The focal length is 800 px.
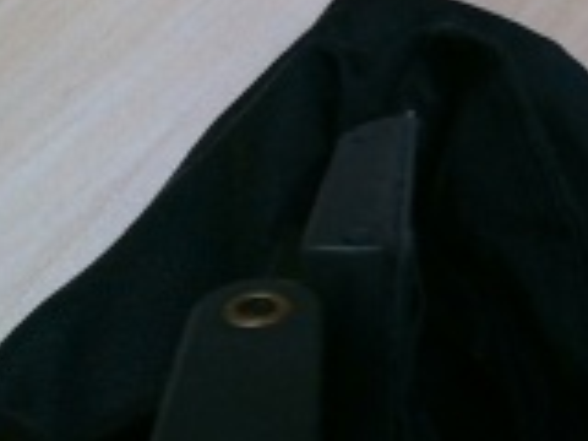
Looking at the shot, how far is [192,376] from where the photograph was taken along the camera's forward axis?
0.220 ft

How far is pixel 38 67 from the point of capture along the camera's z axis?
0.179m

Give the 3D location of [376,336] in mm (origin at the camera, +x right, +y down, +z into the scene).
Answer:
(8, 11, 77)

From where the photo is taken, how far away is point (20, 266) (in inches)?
6.50

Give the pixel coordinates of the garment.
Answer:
(435, 45)

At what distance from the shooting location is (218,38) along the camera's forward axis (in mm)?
178

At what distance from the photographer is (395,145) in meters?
0.097

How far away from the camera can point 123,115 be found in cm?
17.4

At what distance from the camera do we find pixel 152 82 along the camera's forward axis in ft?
0.576

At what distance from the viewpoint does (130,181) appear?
16.9 centimetres

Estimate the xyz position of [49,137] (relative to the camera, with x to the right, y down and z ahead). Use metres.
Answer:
(-0.049, -0.017, 0.173)

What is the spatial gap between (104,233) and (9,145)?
0.028m

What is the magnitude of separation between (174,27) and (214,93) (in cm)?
1.9

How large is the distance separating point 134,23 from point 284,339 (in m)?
0.127

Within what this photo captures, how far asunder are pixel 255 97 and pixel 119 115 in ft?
0.095
